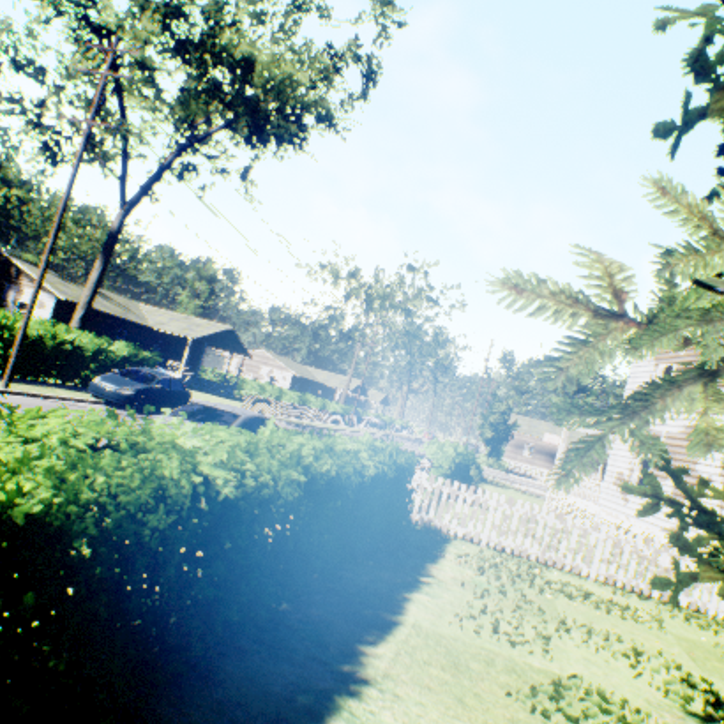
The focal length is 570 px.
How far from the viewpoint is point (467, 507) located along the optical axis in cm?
1315

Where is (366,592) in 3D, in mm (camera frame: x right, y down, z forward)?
(83, 3138, 7609)

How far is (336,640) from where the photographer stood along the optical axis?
5842 millimetres

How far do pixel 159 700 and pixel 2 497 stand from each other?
2.45 m

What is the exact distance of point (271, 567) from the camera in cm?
542

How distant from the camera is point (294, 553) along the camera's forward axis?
567 cm

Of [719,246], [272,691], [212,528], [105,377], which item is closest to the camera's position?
[719,246]

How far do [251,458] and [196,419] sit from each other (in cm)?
793

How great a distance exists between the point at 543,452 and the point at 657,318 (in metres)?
64.9

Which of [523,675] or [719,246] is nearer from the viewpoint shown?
[719,246]

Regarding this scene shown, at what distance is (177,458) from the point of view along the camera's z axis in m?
3.91

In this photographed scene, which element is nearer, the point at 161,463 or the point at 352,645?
the point at 161,463

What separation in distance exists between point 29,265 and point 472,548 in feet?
144

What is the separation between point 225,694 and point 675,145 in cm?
655

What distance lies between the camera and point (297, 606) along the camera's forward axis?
6.51 m

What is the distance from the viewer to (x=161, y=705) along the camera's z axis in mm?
4054

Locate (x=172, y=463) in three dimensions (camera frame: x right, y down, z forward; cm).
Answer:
(-123, 67, 380)

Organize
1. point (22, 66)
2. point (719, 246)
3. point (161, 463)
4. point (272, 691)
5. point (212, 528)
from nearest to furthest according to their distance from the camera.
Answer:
point (719, 246) → point (161, 463) → point (212, 528) → point (272, 691) → point (22, 66)

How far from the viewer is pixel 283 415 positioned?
46.9 meters

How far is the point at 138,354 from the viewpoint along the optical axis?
92.6 ft

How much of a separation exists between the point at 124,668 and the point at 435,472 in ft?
55.4

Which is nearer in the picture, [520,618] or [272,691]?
[272,691]

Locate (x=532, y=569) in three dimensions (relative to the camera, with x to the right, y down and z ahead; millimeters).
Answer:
(3697, 4480, 11805)
